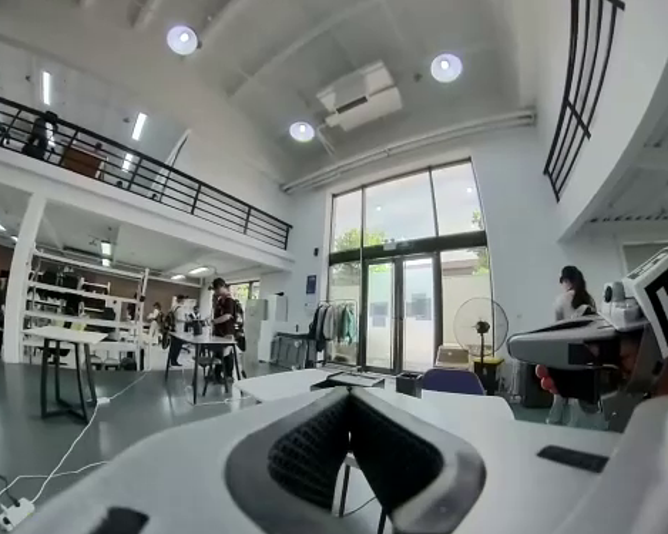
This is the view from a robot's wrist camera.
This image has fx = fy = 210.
For the spot at (369, 255) and the spot at (339, 339), whose distance to the camera is larger?
A) the spot at (369, 255)
B) the spot at (339, 339)
A) the spot at (369, 255)
The box located at (356, 378) from the spot at (369, 255), distance?
A) 4.0 m
B) 2.0 m
A) 4.0 m
Distance from camera to the box located at (356, 378): does it exceed 2 m?
A) Yes
B) No
B) No
How far off is the spot at (375, 185) from whoever took this picture?
A) 5.3 m
B) 20.5 m
C) 2.7 m
D) 10.4 m
A) 5.3 m
